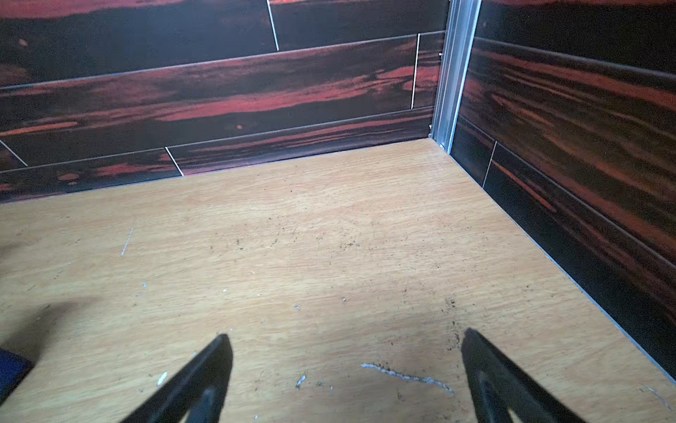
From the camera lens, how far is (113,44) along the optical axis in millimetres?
333

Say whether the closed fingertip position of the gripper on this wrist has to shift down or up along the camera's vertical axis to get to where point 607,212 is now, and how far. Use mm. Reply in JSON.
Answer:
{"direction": "up", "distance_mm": 49}

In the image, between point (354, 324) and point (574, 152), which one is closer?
point (354, 324)

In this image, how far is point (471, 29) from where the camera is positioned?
0.342m

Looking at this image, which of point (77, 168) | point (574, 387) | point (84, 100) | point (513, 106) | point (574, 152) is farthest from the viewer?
point (77, 168)

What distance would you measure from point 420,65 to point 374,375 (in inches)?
16.88

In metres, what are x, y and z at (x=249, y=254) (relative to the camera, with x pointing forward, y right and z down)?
(0.274, -0.106, 0.048)

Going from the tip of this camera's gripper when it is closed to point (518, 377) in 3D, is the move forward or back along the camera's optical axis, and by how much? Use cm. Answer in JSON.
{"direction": "back", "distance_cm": 2.6}

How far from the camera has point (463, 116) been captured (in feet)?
1.300

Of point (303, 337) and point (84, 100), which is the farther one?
point (84, 100)

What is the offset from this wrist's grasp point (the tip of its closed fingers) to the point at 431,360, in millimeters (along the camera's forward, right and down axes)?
(84, 68, 55)

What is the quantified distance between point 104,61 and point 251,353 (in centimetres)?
43.9

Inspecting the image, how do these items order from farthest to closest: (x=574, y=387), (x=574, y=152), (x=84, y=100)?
1. (x=84, y=100)
2. (x=574, y=152)
3. (x=574, y=387)

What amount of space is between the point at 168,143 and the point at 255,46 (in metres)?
0.225

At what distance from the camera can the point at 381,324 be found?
7.96 inches

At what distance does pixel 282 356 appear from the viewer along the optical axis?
0.189 metres

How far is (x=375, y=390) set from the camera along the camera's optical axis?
0.167 m

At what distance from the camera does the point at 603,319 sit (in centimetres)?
19.0

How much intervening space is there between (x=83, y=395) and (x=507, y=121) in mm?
499

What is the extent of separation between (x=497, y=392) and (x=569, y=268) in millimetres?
267

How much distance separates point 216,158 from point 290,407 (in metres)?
0.407

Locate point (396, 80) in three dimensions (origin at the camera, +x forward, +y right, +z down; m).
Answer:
(0.413, 0.097, -0.209)

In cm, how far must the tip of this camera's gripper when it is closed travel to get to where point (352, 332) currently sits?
11.4

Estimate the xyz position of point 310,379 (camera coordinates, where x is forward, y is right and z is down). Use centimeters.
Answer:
(17.6, -2.3, 11.7)

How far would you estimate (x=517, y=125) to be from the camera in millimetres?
299

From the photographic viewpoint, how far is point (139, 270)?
0.271 m

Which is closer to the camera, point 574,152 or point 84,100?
point 574,152
